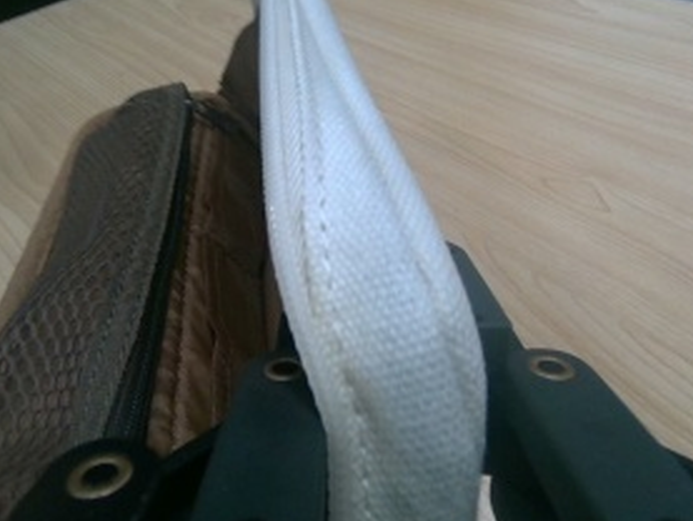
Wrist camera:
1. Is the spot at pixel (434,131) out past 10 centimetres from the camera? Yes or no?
Yes.
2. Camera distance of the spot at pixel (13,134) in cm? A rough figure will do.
32 centimetres.
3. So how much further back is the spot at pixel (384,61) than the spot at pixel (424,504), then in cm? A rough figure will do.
27 centimetres.
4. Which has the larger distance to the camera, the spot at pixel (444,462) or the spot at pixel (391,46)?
The spot at pixel (391,46).
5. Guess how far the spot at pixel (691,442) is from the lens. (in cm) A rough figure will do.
15 centimetres.
